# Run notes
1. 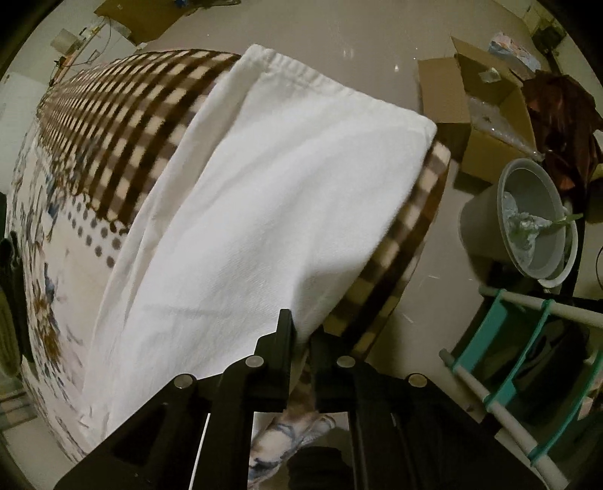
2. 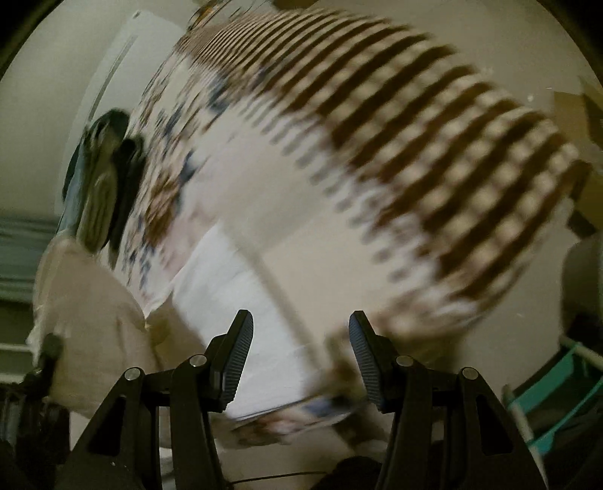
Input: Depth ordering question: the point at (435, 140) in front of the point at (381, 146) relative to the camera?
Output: Yep.
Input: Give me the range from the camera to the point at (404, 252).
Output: 14.4cm.
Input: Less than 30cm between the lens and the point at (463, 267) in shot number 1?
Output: Nope.
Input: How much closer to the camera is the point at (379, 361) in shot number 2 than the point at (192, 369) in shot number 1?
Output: 6.1cm.
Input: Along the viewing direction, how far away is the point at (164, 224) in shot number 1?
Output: 15.0cm.
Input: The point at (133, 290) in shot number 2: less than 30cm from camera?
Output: Nope.
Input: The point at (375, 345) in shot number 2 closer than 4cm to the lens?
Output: Nope.
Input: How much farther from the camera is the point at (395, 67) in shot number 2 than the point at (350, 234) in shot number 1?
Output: 2.7cm.
